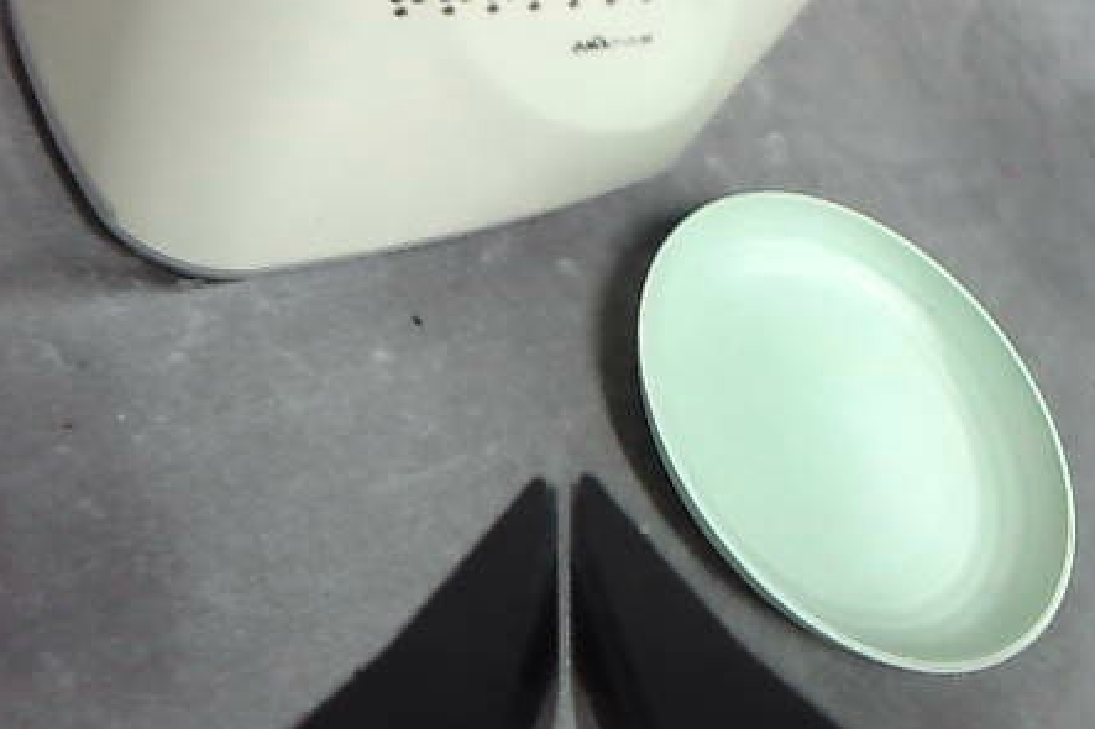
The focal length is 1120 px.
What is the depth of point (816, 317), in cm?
49.3
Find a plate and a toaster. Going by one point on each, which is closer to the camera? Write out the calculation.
Plate: pixel (856, 433), depth ≈ 46.2 cm
Toaster: pixel (339, 8), depth ≈ 26.8 cm
Compare the depths: 26.8 < 46.2
Closer to the camera: toaster
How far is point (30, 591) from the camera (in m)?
0.30
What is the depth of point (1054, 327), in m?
0.57
